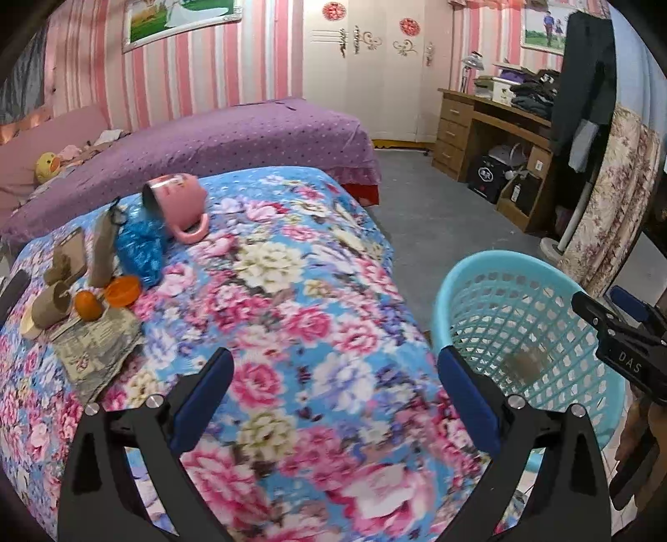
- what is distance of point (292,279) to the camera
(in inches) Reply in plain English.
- From the viewpoint of this photo, point (292,279) is 8.4 inches away.
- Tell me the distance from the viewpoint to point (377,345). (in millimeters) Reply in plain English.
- In this image, the depth of point (377,345) is roughly 170 millimeters.
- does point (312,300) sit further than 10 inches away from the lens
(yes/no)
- No
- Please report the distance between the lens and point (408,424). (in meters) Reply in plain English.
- The camera sees point (408,424) at a depth of 0.130 meters.
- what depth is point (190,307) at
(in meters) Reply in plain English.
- The camera sees point (190,307) at a depth of 0.194 meters.
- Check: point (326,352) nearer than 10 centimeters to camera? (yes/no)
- No
